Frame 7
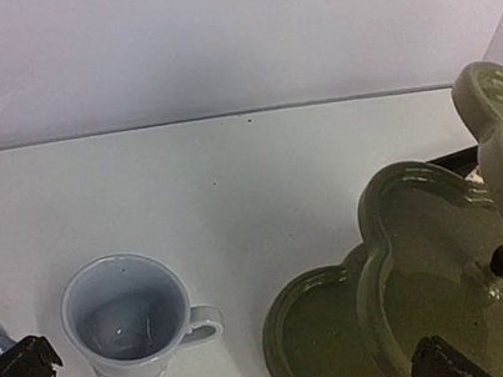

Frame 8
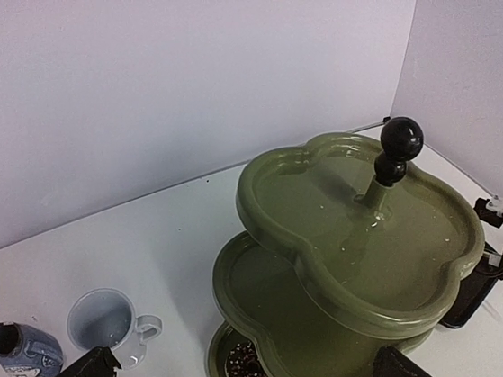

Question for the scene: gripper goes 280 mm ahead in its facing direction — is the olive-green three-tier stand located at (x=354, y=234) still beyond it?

No

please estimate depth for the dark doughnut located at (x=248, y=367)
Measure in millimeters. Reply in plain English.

The dark doughnut located at (x=248, y=367) sits about 336 mm away.

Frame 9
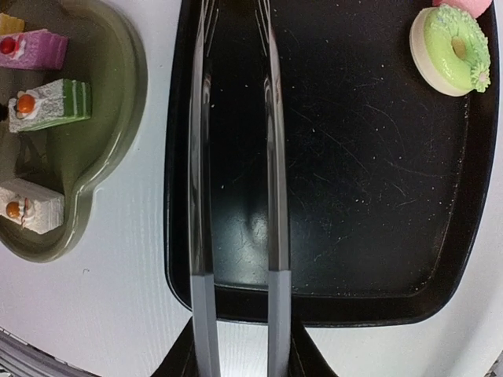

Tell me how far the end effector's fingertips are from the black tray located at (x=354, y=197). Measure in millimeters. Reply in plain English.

It's 129 mm.

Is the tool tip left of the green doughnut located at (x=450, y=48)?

Yes

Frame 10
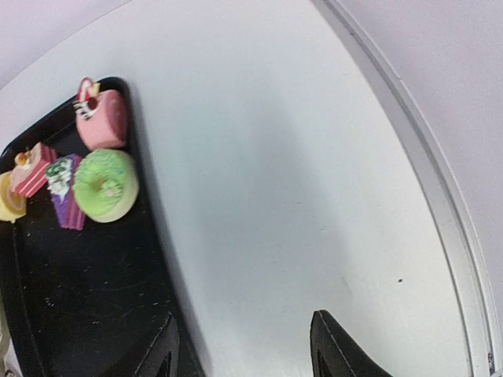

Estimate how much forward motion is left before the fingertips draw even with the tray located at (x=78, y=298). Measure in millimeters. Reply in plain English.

Close to 92 mm.

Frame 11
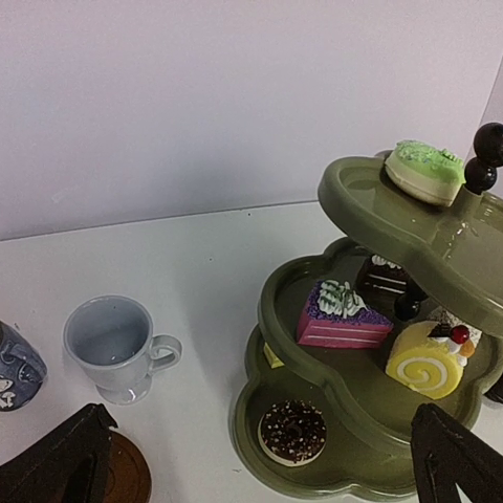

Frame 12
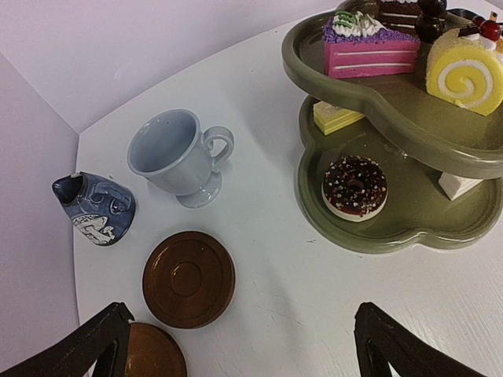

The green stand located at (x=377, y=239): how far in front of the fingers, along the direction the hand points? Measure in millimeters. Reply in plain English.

It's 125 mm.

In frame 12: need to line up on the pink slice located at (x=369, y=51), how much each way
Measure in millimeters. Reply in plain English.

Move 83 mm to the right and 103 mm up.

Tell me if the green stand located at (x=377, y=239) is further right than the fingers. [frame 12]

Yes

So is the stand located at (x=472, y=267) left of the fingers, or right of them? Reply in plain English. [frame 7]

Right!

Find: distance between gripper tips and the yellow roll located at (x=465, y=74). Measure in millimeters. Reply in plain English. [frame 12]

191 mm, roughly.

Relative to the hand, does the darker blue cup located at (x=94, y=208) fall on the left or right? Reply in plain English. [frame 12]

Easy: left.

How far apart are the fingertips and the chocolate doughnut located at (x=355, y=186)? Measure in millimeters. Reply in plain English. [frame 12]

I'd put it at 191 mm.

